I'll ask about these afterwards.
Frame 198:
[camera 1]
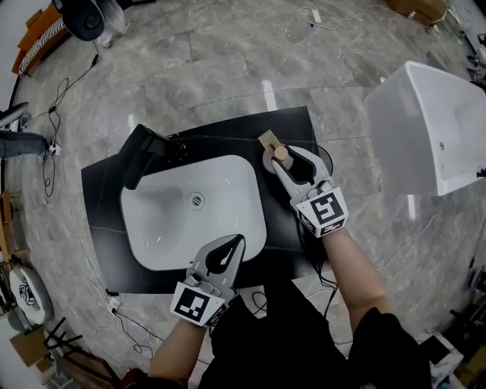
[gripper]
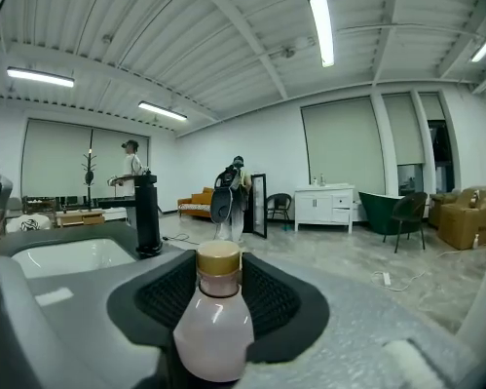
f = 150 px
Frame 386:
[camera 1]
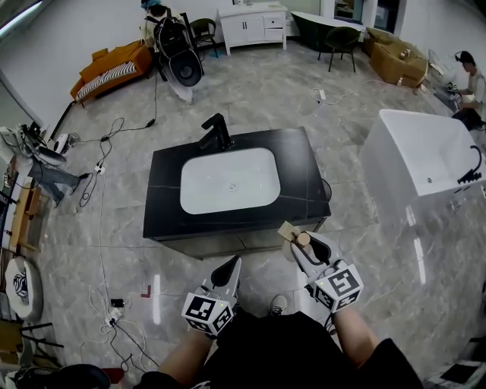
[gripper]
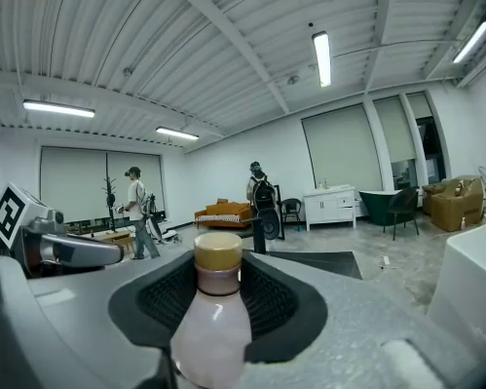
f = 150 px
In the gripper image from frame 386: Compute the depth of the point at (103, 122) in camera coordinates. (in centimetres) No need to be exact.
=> 205
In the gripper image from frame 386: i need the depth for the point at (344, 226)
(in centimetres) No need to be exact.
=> 271
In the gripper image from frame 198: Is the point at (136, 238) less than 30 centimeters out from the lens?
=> no
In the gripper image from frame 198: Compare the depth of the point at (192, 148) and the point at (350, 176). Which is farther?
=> point at (192, 148)
